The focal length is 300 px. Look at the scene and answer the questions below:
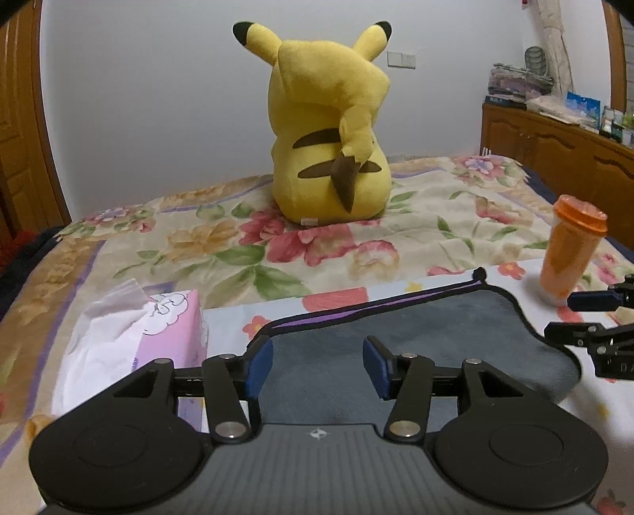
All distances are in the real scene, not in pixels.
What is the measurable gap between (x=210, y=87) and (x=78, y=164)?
0.856m

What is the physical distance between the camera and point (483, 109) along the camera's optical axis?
1444mm

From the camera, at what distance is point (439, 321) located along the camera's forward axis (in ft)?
0.956

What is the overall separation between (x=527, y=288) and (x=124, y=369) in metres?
0.472

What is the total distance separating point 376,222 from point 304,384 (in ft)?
1.229

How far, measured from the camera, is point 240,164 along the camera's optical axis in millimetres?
1395

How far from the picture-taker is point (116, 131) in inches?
43.65

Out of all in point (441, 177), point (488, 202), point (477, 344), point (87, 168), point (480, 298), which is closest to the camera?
point (477, 344)

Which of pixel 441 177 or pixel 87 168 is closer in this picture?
pixel 441 177

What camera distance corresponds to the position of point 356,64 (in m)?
0.390

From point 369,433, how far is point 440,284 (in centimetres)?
32.7

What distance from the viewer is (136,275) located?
0.434 m

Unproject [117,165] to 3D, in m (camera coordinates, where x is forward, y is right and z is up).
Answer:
(1.211, -1.081, 0.581)

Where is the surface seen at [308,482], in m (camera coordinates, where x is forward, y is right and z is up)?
(0.044, -0.002, -0.038)

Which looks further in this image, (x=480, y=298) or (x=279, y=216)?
(x=279, y=216)

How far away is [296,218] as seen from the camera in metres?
0.539

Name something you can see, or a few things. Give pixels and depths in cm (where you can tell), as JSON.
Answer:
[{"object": "pink tissue box", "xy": [158, 337], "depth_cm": 21.3}, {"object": "grey towel", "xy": [396, 344]}, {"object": "orange lidded cup", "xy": [571, 249], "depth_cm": 26.1}, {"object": "yellow plush toy", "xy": [328, 131], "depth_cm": 47.0}, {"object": "wooden cabinet", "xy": [555, 150], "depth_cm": 102.3}]

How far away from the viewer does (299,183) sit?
19.58 inches
